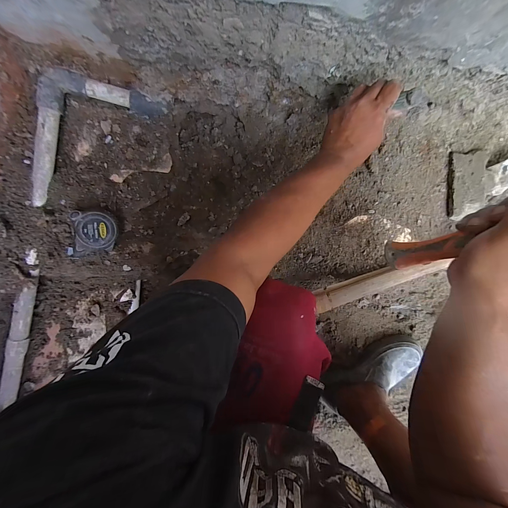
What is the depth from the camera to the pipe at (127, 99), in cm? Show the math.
Opposite edges: (31, 205), (164, 105)
Real span across the line of sight ≈ 27.6 cm
Span in the image = sqrt((164 - 31)^2 + (205 - 105)^2) = 166 px
Focal length ≈ 250 px
Distance from the camera = focal length * real span / span in the image = 250 * 27.6 / 166 = 41.6 cm
